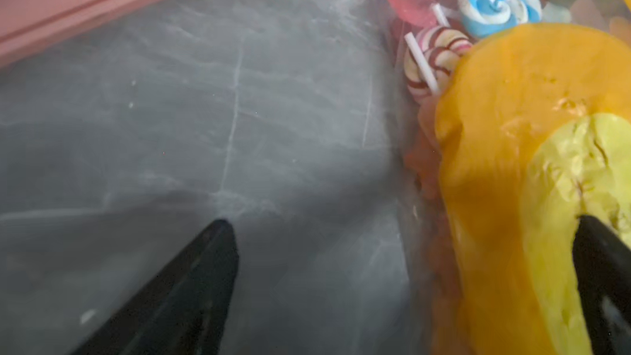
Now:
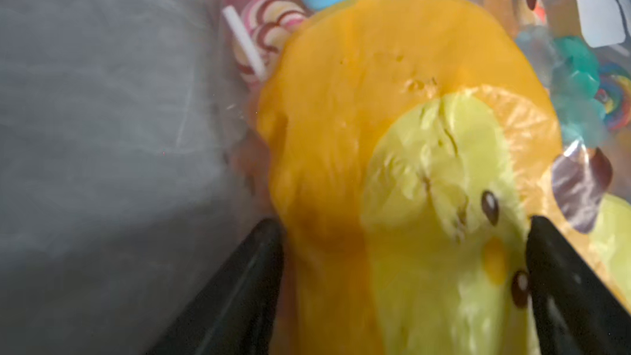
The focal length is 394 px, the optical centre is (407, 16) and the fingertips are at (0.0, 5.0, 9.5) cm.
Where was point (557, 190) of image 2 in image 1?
out of view
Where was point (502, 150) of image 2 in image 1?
out of view
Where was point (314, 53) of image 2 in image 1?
[482, 73]
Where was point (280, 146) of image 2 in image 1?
[454, 148]
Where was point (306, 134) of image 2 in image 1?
[476, 139]
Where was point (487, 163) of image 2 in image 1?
out of view
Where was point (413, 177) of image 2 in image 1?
[568, 182]
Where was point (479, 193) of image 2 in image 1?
[630, 203]
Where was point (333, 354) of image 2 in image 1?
[503, 330]
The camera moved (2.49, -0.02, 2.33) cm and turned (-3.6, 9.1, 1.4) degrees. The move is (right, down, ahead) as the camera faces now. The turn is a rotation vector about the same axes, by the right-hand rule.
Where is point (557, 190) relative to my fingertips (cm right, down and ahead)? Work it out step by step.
In image 1: out of view, so can't triangulate
Depth by eye ≈ 10.0 cm
Right of the camera ≈ 3.8 cm
Down from the camera ≈ 4.1 cm
Offset = (right, down, depth) − fingertips = (3.8, 4.1, 10.0) − (0.0, 5.0, 9.5) = (3.8, -0.9, 0.5) cm
Between the fingers? maybe
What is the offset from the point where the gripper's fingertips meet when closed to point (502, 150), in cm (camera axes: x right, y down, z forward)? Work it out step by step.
In image 1: out of view, so can't triangulate
Depth by eye ≈ 9.2 cm
Right of the camera = (x − centre x) × depth ÷ focal length = (502 − 407) × 9.2 ÷ 394 = 2.2 cm
Down from the camera = (y − centre y) × depth ÷ focal length = (150 − 16) × 9.2 ÷ 394 = 3.1 cm
Offset = (right, down, depth) − fingertips = (2.2, 3.1, 9.2) − (0.0, 5.0, 9.5) = (2.2, -1.9, -0.3) cm
Between the fingers? no
